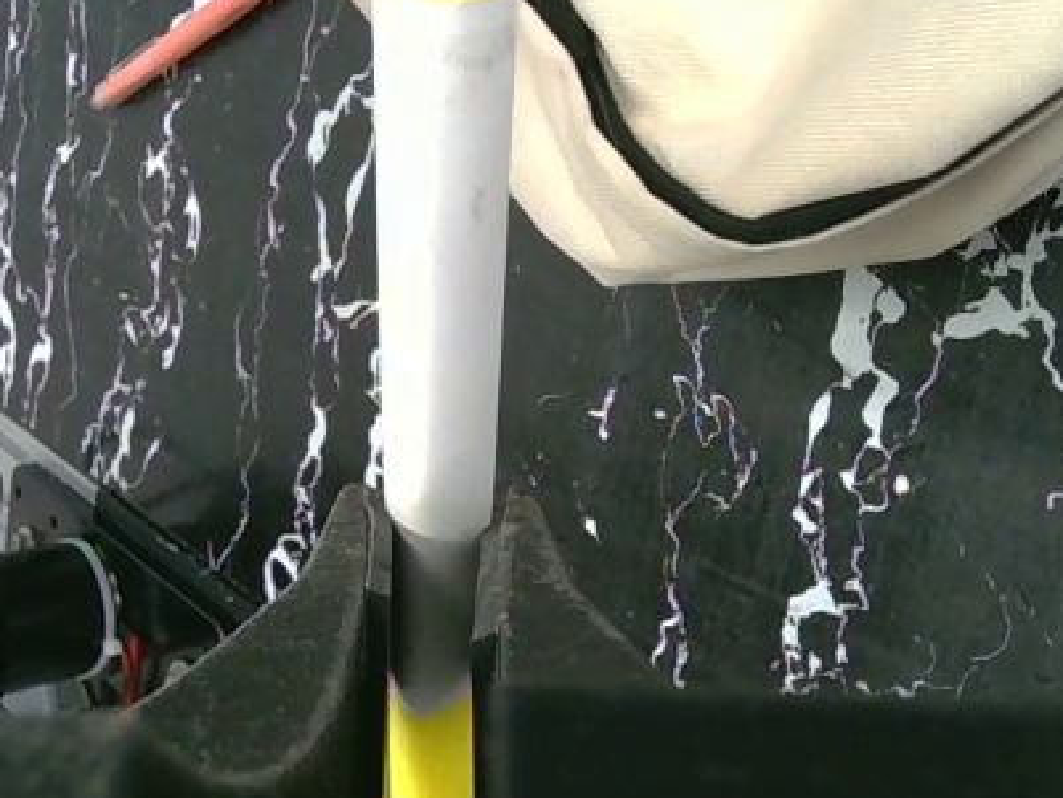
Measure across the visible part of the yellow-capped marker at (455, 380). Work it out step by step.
Real size ≈ 1.2 cm
Edges: (380, 380), (499, 380)
Apparent size = 499 - 380 = 119 px
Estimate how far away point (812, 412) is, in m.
0.293
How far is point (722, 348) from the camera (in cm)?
31.0
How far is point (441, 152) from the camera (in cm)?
10.2
